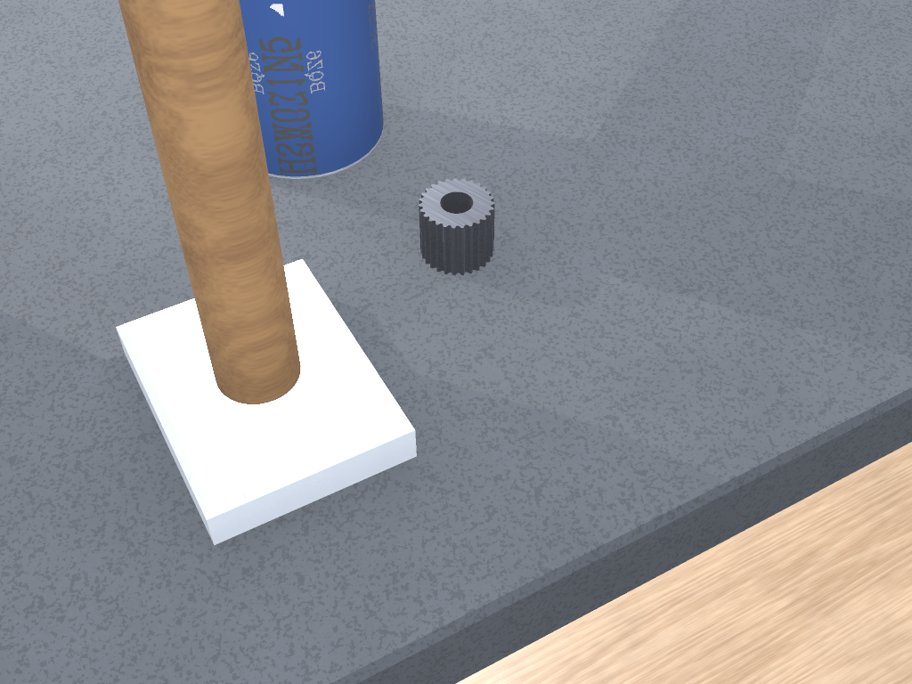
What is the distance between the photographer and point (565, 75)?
41.1cm

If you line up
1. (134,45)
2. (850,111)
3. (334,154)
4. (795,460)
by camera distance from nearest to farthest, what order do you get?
(134,45) → (795,460) → (334,154) → (850,111)

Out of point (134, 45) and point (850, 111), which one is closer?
point (134, 45)

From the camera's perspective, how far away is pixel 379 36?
42.9 centimetres

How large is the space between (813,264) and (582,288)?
71mm

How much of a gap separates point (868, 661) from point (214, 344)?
85.5 cm

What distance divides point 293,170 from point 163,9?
0.16 m

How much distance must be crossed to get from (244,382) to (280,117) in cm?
10.3

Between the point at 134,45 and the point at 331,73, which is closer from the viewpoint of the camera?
the point at 134,45

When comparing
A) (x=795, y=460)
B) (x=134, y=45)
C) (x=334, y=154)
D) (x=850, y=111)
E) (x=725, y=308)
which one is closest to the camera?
(x=134, y=45)

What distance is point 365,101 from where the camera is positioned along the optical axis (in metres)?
0.36

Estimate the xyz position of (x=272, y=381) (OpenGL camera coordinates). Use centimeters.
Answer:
(-4.6, -1.0, -28.6)

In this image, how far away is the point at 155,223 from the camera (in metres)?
0.36

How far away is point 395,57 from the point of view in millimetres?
420

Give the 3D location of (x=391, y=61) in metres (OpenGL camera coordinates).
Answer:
(-0.024, 0.103, -0.418)

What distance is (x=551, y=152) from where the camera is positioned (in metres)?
0.38

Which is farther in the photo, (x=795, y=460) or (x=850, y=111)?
(x=850, y=111)

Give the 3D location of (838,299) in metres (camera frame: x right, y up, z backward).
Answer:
(0.112, 0.012, -0.334)

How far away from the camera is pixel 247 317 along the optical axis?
0.27 m

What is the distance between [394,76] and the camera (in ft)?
1.35

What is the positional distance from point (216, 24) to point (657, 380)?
15.9 centimetres

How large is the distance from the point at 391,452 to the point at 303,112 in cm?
11.9

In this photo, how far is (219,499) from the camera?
0.27 metres
